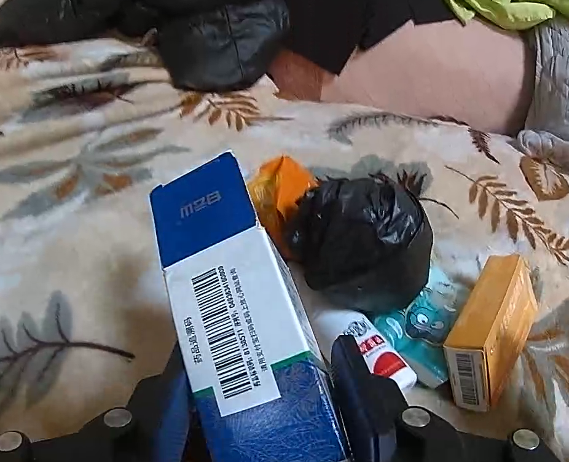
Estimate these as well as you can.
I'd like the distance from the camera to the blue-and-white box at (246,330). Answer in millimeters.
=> 96 mm.
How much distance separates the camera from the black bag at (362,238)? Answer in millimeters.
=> 156 mm.
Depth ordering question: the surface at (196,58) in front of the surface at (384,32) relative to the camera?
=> Yes.
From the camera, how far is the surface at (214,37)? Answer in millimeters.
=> 418 mm.
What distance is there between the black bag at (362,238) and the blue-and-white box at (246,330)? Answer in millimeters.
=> 78 mm.
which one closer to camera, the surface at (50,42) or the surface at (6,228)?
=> The surface at (6,228).
